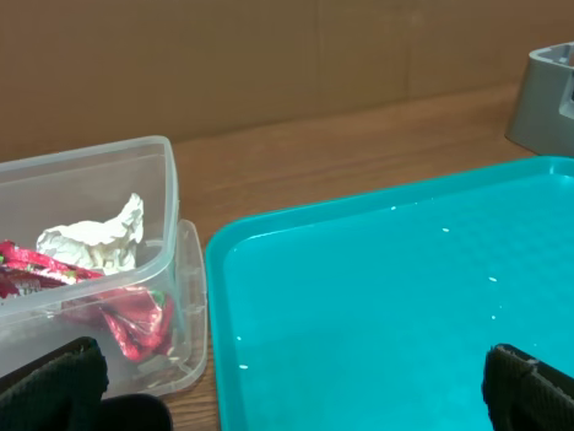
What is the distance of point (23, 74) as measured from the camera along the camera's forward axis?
0.51m

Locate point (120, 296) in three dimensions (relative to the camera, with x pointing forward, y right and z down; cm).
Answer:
(21.4, -8.9, 4.3)

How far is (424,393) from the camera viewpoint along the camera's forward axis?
246 millimetres

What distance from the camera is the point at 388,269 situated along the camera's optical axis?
33.7 cm

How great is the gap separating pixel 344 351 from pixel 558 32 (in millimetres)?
665

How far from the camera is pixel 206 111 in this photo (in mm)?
585

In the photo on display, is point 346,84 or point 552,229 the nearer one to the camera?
point 552,229

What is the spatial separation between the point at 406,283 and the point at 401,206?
0.360 feet

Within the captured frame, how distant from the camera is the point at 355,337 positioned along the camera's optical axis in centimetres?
28.5

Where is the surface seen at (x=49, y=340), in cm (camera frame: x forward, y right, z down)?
(22.2, -13.2, 6.9)

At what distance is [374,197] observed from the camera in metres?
0.41

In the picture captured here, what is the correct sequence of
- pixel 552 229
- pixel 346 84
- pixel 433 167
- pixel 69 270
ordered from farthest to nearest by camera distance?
pixel 346 84 → pixel 433 167 → pixel 552 229 → pixel 69 270

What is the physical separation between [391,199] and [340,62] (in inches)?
10.77

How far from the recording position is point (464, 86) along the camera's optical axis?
0.65 m

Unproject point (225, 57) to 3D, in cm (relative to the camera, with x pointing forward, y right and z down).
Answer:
(55.0, -8.5, -21.7)

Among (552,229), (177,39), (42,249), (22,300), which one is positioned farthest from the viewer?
(177,39)

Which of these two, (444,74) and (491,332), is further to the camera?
(444,74)

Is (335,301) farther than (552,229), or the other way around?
(552,229)

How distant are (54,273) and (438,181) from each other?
36.0 centimetres

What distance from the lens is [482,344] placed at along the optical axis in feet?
0.88

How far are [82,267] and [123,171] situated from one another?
98 mm

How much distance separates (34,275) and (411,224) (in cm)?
31.3

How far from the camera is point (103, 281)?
0.693 feet
